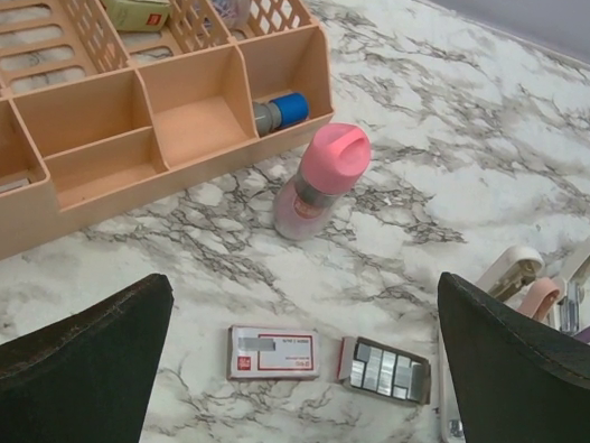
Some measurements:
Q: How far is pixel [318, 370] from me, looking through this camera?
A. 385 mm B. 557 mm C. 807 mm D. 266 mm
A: A
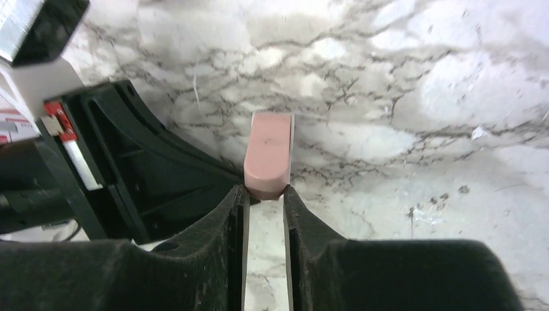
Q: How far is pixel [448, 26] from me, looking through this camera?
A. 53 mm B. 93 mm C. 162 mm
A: C
